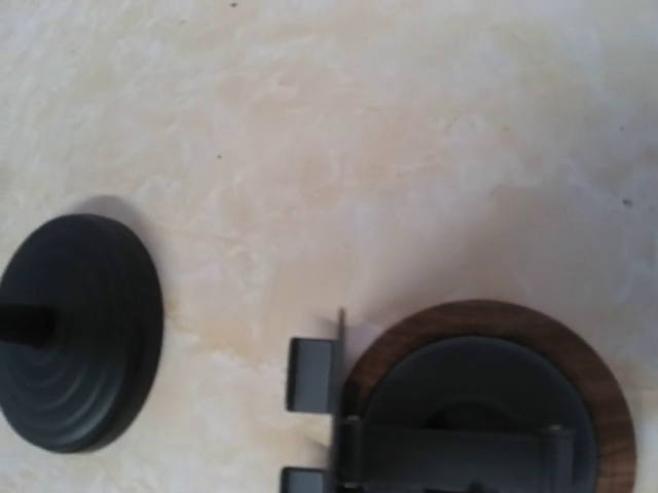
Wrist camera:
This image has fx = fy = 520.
- Which would the camera see as farther away: point [162, 230] or point [597, 213]?
= point [162, 230]
- How far is point [628, 369] from where the picture was taken in m? Round it.
= 0.14
- What's the front-to-back distance from point [361, 75] to point [75, 62], relative to the camera in m? Round it.
= 0.09
- Say the depth of point [31, 289]. [m] Round it.
= 0.23
- distance camera point [599, 210]
[m] Round it.
= 0.15
- Calculate the distance from point [162, 230] to point [628, 369]. [m] Round it.
= 0.19
